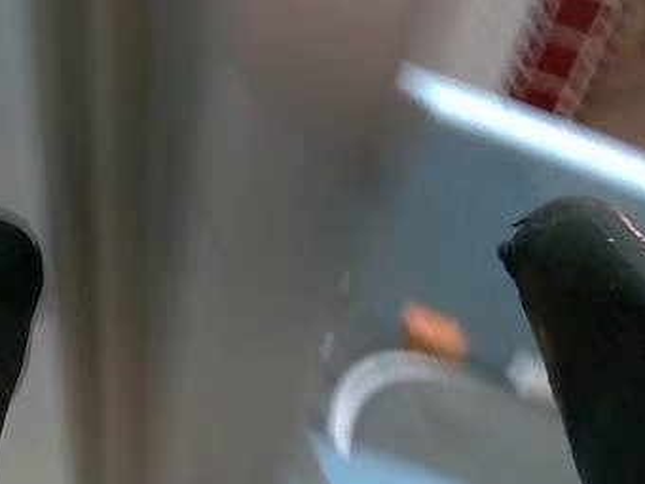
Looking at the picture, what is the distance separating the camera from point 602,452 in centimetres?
8.7

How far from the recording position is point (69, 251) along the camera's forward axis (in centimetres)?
10.8

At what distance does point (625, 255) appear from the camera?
8.8cm

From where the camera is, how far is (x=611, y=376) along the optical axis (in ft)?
0.277

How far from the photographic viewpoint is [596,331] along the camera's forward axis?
0.285 ft

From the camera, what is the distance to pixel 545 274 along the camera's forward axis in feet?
0.324

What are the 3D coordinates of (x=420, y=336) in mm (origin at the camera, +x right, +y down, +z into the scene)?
(80, 80, 665)

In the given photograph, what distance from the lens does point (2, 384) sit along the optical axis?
0.281ft

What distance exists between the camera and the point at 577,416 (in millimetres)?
92

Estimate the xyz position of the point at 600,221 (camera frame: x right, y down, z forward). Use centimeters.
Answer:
(3.3, -0.3, 9.5)

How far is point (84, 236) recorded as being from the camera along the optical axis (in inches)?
4.17

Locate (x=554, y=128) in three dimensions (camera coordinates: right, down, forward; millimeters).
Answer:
(149, -74, 511)
